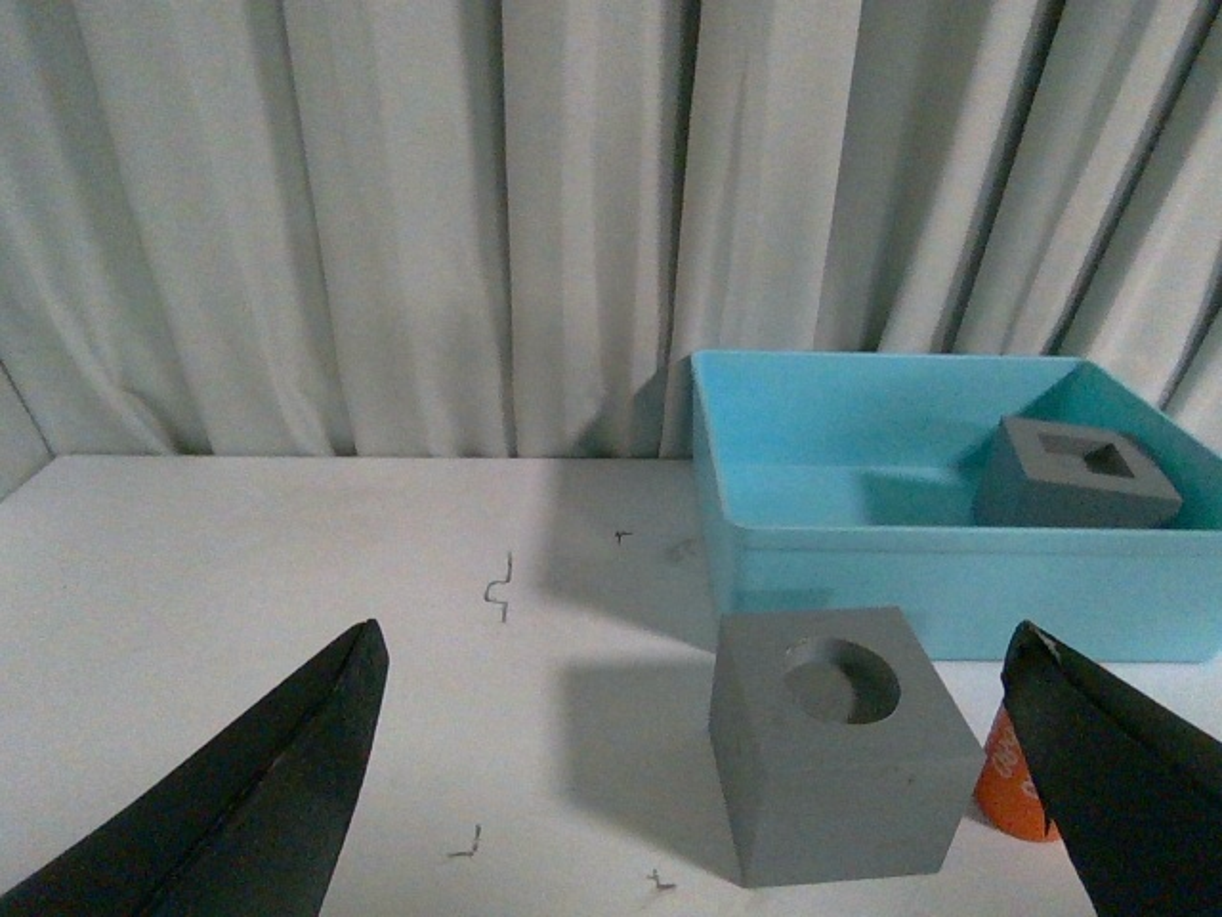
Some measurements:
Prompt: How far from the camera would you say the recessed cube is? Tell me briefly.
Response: About 290 millimetres from the camera.

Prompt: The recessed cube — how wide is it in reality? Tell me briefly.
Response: Close to 119 millimetres.

